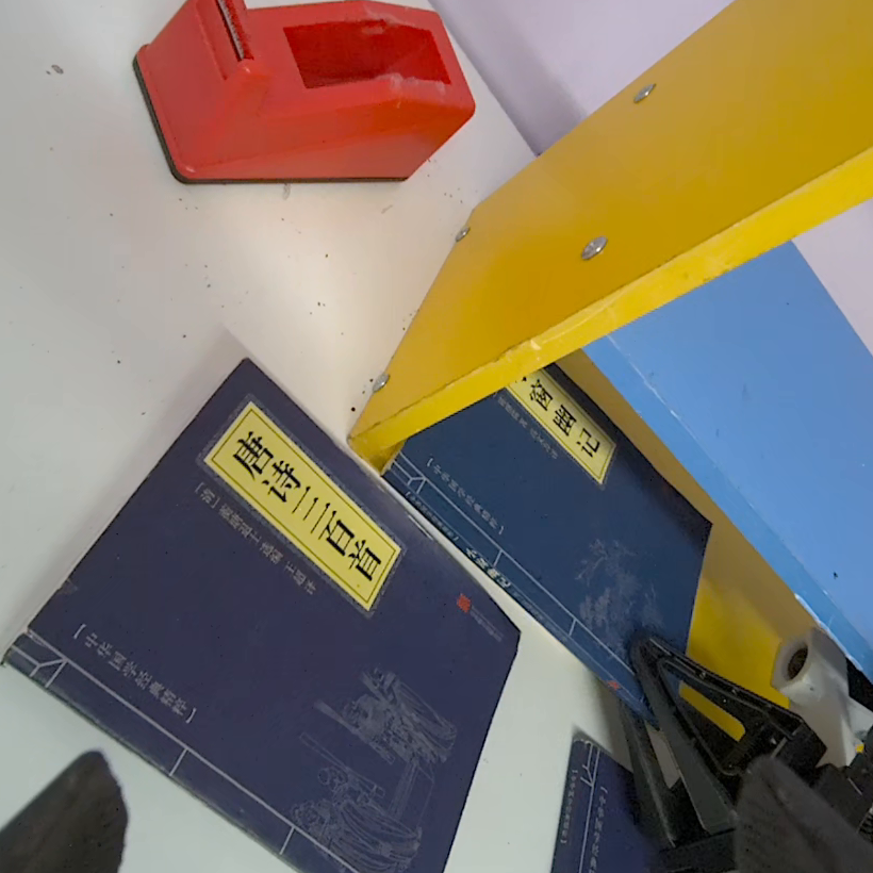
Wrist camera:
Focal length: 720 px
width of the dark navy book @ (263,633) in scene ... 19 cm
length of the red tape dispenser @ (284,92) ... 16 cm
3D dist the red tape dispenser @ (284,92) to the dark navy book @ (263,633) ... 22 cm
